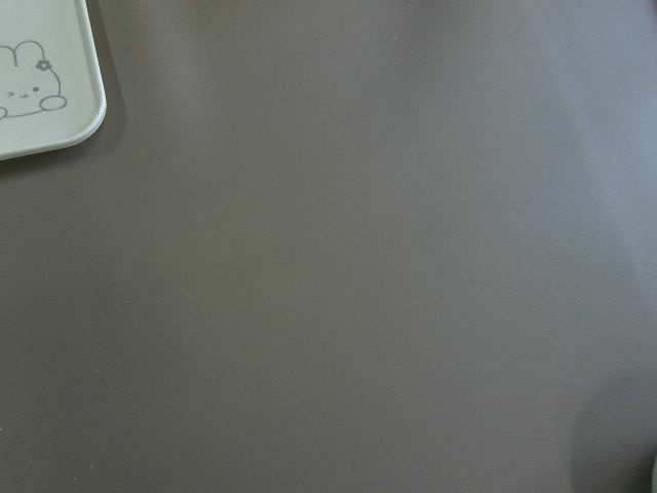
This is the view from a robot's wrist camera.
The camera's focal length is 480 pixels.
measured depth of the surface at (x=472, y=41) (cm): 41.7
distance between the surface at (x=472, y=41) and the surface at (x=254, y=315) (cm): 30.1
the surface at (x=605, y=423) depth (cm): 34.1
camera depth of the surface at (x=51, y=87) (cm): 35.2
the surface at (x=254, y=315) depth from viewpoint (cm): 32.8
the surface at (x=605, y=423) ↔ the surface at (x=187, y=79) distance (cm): 40.2
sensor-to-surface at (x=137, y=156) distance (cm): 34.8
